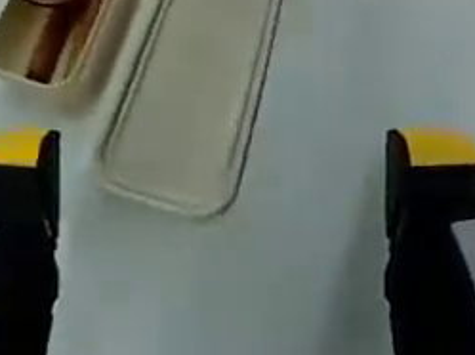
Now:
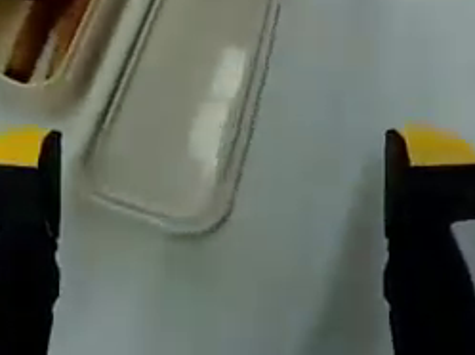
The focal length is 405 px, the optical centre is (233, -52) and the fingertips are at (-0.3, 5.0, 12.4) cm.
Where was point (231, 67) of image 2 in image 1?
[237, 63]
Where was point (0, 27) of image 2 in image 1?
[21, 34]
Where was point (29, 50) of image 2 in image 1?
[48, 54]
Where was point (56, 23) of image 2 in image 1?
[72, 28]
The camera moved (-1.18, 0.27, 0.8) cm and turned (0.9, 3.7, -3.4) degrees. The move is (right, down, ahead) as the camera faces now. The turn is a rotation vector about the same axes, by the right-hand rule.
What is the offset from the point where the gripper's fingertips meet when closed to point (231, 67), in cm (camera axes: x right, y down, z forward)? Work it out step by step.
In image 1: (237, 63)
Lens distortion: small
Without the rotation = (237, 63) rotated by (-0.9, -3.7, 3.4) degrees = (204, 69)
Disparity in x = 204 - 231 = -27 px
Pixels from centre = 204 - 233 = -29 px
Depth = (focal length * move right - pixels from centre * move ahead) / disparity = (405 * (-1.18) - (-29) * 0.8) / (-27) = (-477.9 - (-23.2)) / (-27) = -454.7 / (-27) = 16.8 cm
Right of the camera = (x - centre x) * depth / focal length = (231 - 233) * 16.8 / 405 = -0.1 cm
Down from the camera = (y - centre y) * depth / focal length = (67 - (-52)) * 16.8 / 405 = 4.9 cm
From the fingertips = (right, down, depth) - fingertips = (-0.1, 4.9, 16.8) - (-0.3, 5.0, 12.4) = (0.2, -0.1, 4.4) cm
Between the fingers? no
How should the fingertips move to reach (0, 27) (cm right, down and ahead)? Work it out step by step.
In image 1: (21, 34)
Lens distortion: too large to triangulate
Depth by eye ~ 14.8 cm
Right of the camera ~ -9.8 cm
Down from the camera ~ 3.3 cm
From the fingertips = (right, down, depth) - fingertips = (-9.8, 3.3, 14.8) - (-0.3, 5.0, 12.4) = (-9.5, -1.7, 2.4) cm
Between the fingers? no
